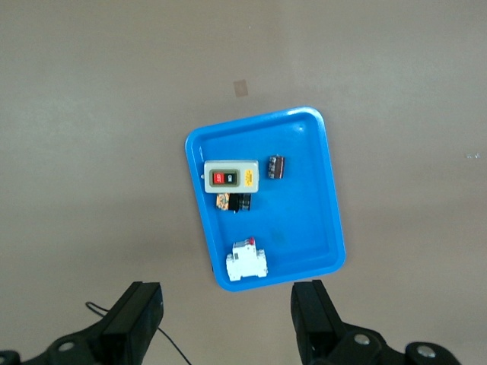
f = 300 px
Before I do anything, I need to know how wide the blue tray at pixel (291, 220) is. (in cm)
Somewhere near 26.0 cm.
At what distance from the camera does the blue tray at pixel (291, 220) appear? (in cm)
I'd say 59.9 cm.
